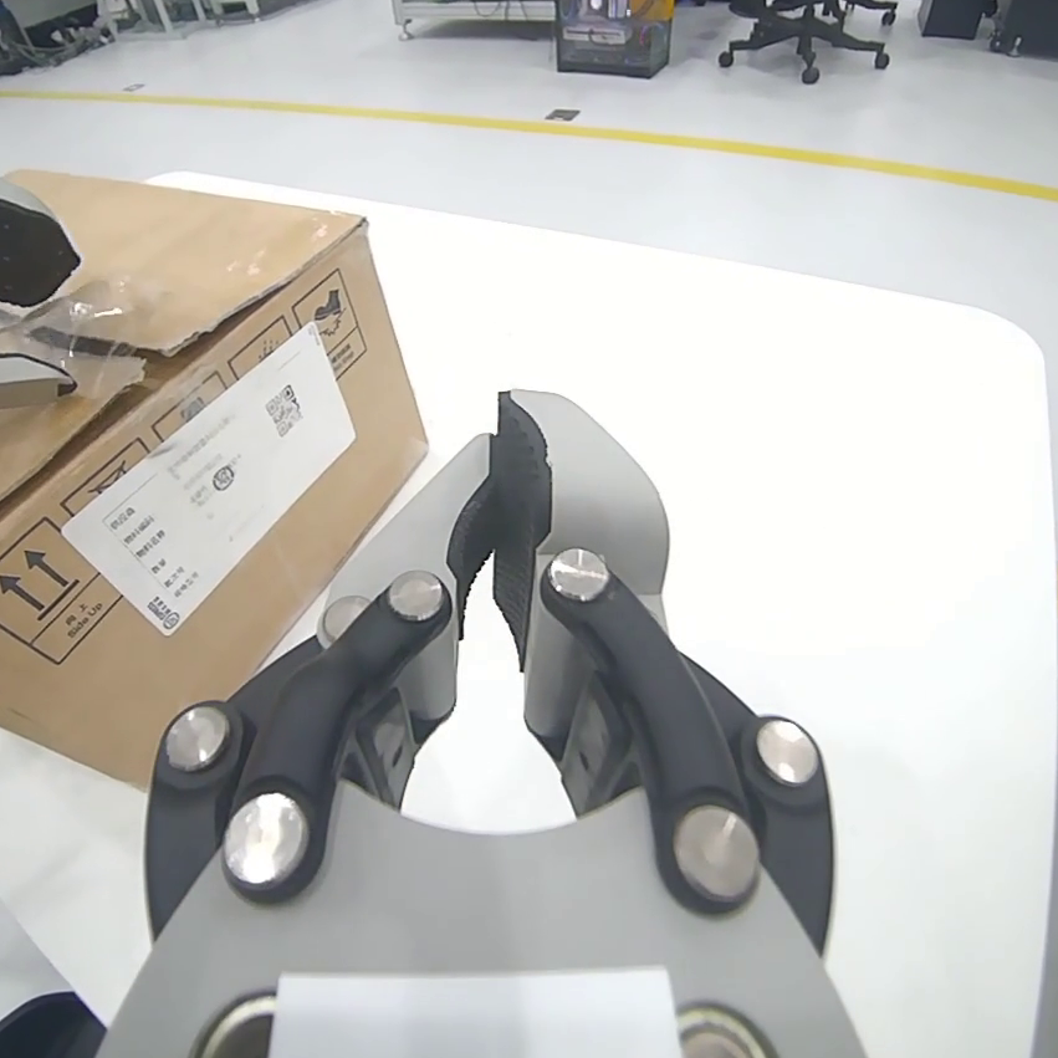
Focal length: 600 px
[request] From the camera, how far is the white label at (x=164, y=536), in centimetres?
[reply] 23.2
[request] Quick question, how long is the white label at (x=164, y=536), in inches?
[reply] 4.9
